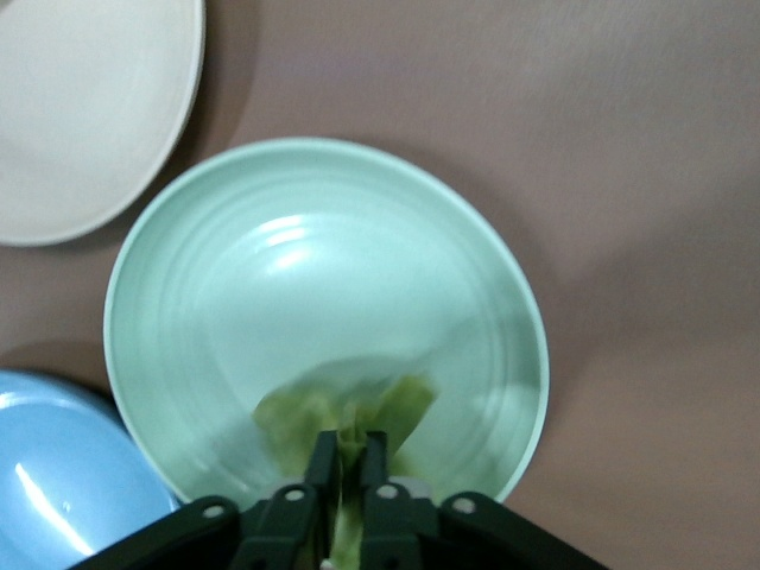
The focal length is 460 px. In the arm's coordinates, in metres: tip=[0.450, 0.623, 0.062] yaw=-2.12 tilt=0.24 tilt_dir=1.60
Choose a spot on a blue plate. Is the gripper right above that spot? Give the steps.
Blue plate: at (80, 487)
Going straight down, the gripper lands at: (376, 398)
Offset right in the picture: about -0.167 m
Offset up in the picture: about -0.067 m
Picture right, in the arm's axes = (cos(yaw), sin(yaw)) = (cos(-2.12), sin(-2.12)) = (-0.522, -0.853)
Picture up, in the arm's axes = (-sin(yaw), cos(yaw)) = (0.853, -0.522)
Move = offset right * picture right + offset up * picture up = -0.167 * (-0.522, -0.853) + (-0.067) * (0.853, -0.522) = (0.030, 0.177) m
Goal = tip + move = (0.450, 0.623) + (0.030, 0.177) = (0.480, 0.800) m
Distance to move = sqrt(0.030^2 + 0.177^2) = 0.180 m
Lined up (within 0.02 m)? 0.180 >= 0.02, so no
